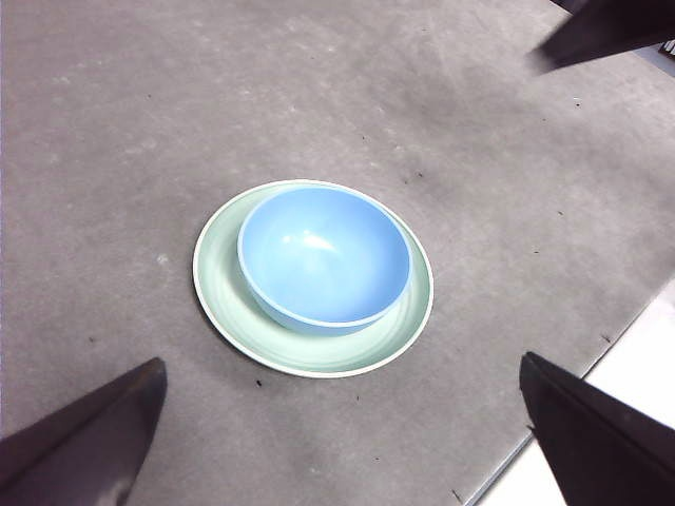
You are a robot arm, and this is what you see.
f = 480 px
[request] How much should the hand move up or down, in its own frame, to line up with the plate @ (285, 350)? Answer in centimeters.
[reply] down: 12.9 cm
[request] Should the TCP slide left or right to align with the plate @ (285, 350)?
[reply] left
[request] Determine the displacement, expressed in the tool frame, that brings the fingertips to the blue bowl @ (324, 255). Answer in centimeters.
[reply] left: 2.0 cm, down: 8.2 cm, forward: 29.8 cm
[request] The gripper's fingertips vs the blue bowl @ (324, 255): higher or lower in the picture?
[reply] lower
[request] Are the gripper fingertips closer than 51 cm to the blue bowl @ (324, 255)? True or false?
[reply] true
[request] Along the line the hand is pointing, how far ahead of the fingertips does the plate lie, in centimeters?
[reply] 21.5 cm
